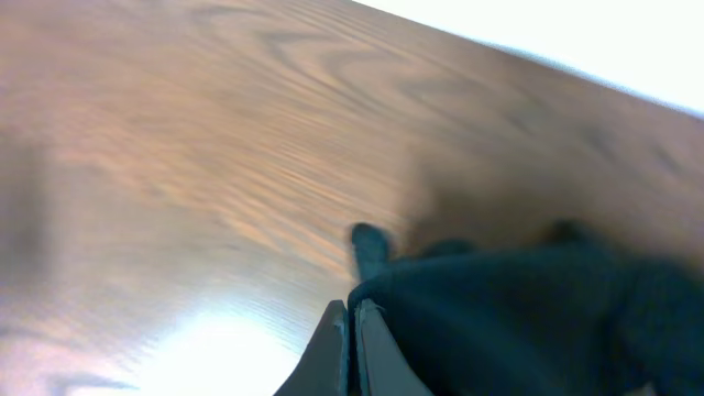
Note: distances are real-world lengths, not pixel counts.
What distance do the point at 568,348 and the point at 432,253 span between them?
164mm

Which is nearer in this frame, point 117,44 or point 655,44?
point 655,44

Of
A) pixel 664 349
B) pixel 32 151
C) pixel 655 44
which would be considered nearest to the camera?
pixel 664 349

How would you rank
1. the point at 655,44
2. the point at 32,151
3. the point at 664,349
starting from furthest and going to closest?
the point at 32,151 → the point at 655,44 → the point at 664,349

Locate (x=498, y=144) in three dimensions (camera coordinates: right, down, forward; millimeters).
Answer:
(181, -62, 428)

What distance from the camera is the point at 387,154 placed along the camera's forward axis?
42.9cm

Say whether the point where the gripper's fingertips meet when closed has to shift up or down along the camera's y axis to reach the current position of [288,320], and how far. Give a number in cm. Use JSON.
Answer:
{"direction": "down", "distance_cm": 9.9}

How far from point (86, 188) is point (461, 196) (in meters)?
0.45

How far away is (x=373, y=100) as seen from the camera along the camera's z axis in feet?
1.47

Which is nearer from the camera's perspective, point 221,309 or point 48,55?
point 221,309

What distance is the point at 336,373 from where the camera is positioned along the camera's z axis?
62 millimetres

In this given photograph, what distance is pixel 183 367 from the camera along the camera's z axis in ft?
1.22

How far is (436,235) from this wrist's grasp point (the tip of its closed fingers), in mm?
322

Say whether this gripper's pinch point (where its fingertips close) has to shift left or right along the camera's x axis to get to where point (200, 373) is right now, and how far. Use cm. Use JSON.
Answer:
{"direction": "left", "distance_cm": 15.5}

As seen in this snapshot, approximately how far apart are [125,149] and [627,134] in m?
0.61

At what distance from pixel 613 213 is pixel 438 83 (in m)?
0.25

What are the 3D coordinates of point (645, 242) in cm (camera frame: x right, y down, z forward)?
(32.8, 5.1, 39.1)

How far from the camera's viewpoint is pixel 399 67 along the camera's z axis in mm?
461

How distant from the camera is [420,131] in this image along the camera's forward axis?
43.6 cm

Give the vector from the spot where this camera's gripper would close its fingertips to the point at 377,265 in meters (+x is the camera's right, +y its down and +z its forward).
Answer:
(0.033, 0.042, 0.299)

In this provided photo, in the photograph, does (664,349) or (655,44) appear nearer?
(664,349)

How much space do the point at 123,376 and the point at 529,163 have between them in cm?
50.9

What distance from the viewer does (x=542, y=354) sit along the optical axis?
1.180ft

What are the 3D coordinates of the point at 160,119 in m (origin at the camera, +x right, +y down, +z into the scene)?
(-0.241, -0.098, 0.453)

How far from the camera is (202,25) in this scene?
1.607 feet

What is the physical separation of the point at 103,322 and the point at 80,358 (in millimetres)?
40

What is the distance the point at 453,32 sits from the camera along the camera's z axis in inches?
18.57
